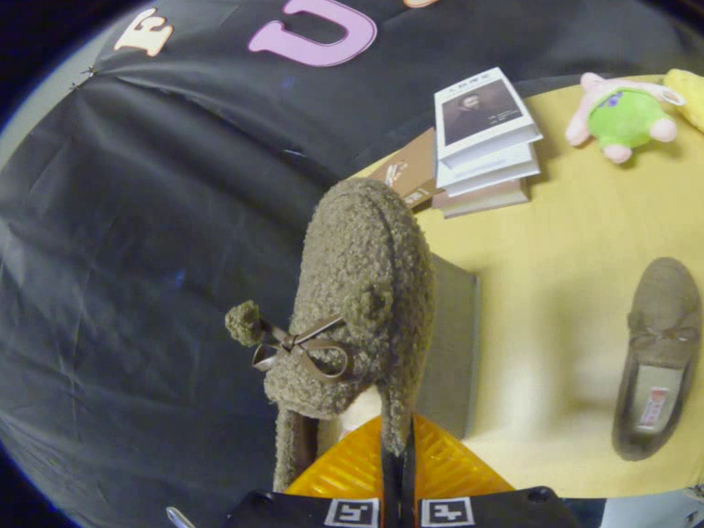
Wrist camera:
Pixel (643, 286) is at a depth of 19.2 centimeters.
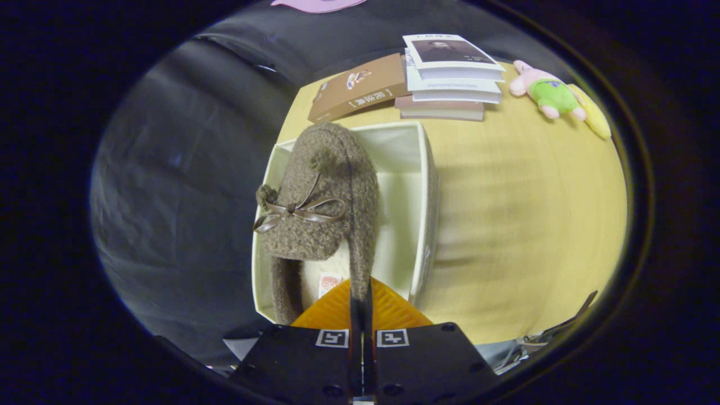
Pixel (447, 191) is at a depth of 28.1 centimeters.
